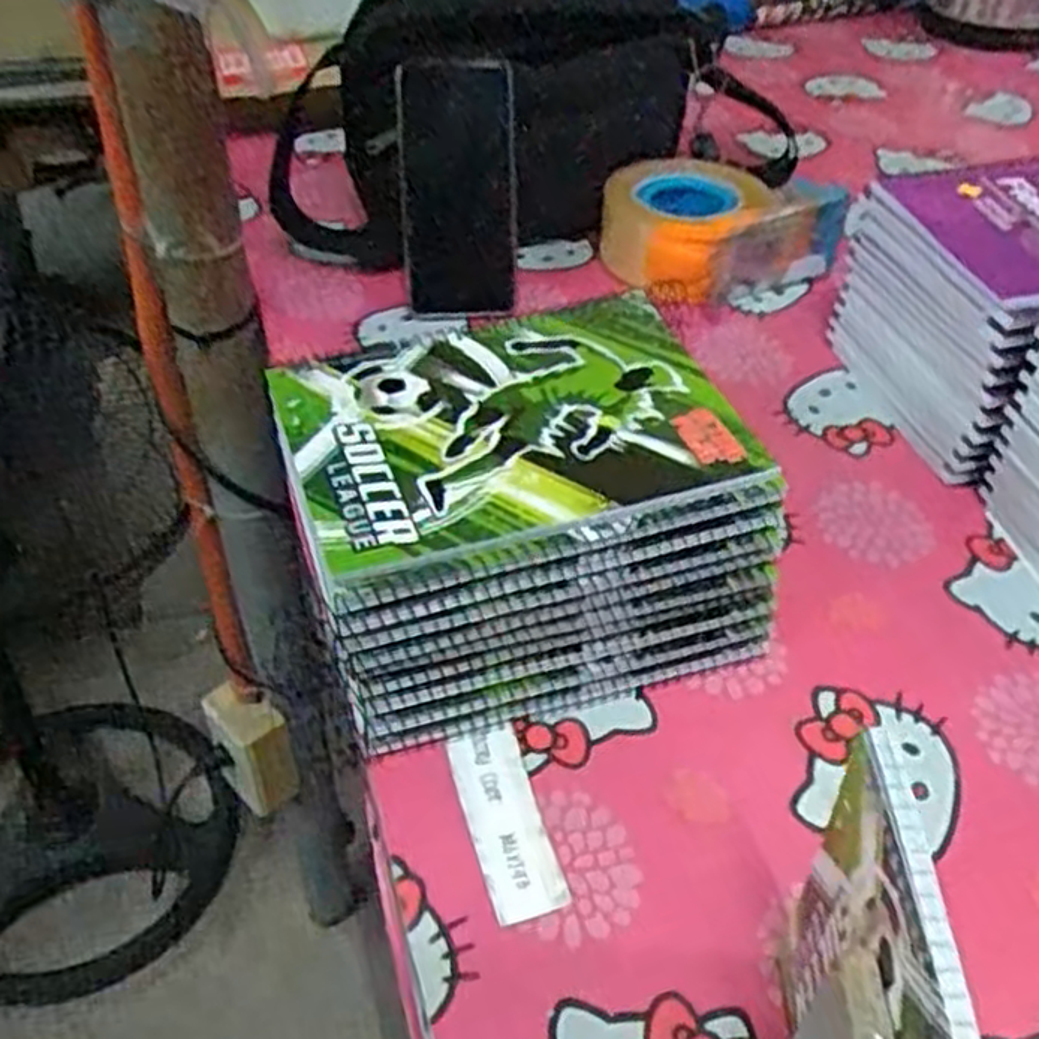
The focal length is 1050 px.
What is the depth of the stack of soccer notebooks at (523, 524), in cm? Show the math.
Opposite edges: (314, 580), (780, 468)
Real span: about 23.2 cm
Span in pixels = sqrt((780 - 314)^2 + (580 - 468)^2) = 479 px
Depth = focal length * real span / span in pixels = 1050 * 23.2 / 479 = 50.9 cm
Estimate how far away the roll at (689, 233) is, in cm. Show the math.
Opposite edges: (602, 204), (781, 204)
Real span: about 13.1 cm
Span in pixels = 781 - 602 = 179 px
Depth = focal length * real span / span in pixels = 1050 * 13.1 / 179 = 76.8 cm
